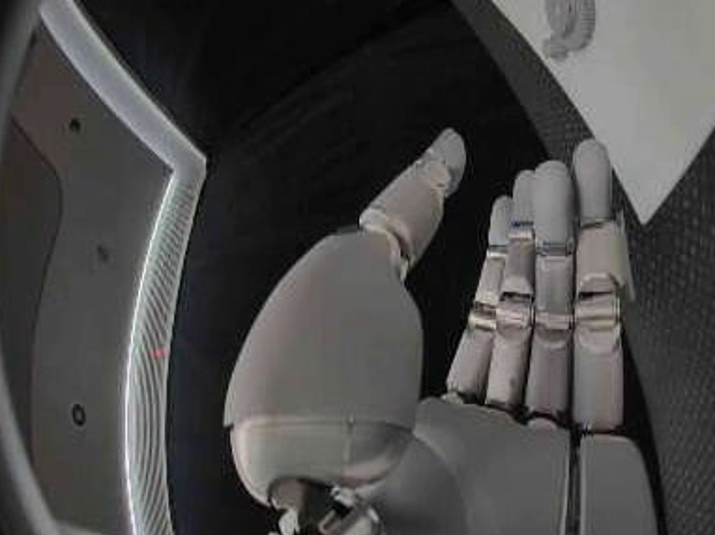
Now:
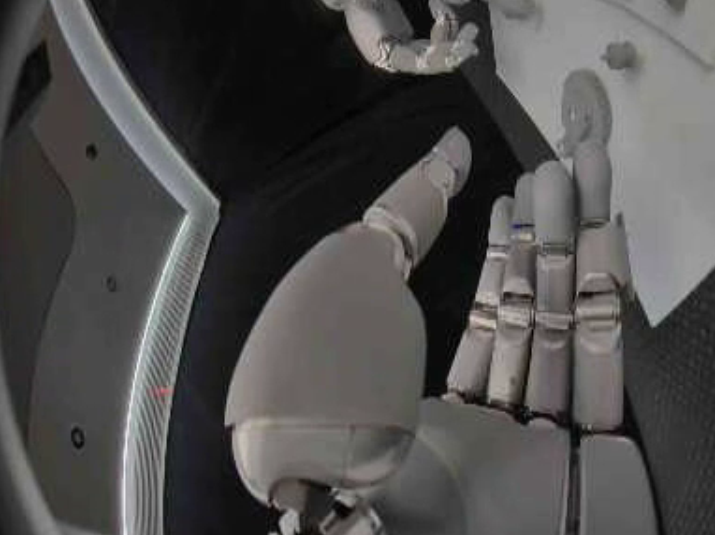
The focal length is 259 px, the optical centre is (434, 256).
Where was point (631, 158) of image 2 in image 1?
[615, 41]
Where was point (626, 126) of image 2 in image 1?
[608, 10]
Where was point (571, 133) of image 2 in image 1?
[557, 30]
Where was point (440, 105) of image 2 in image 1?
[429, 43]
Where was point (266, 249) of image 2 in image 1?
[255, 198]
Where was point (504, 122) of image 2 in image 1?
[491, 40]
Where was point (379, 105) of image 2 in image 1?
[366, 46]
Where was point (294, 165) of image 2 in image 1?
[281, 112]
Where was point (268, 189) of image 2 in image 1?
[255, 139]
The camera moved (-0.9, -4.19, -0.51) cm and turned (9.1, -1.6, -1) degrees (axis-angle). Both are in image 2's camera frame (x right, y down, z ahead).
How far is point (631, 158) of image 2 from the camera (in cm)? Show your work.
Same point in image 1: (615, 41)
Lens distortion: too large to triangulate
Depth ~ 15.5 cm
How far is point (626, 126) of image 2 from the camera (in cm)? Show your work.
Same point in image 1: (608, 10)
Lens distortion: too large to triangulate
Depth ~ 15.0 cm
